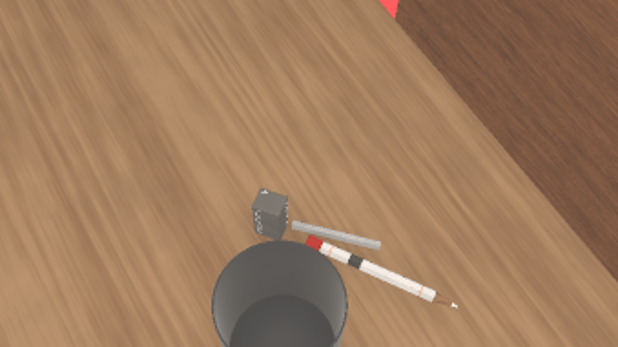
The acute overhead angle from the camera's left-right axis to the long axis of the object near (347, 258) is 25°.
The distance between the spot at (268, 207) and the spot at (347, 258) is 0.084 m.
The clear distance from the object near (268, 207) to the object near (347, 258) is 0.022 m.
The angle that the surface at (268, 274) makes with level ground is 89°.
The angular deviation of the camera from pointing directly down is 29°.
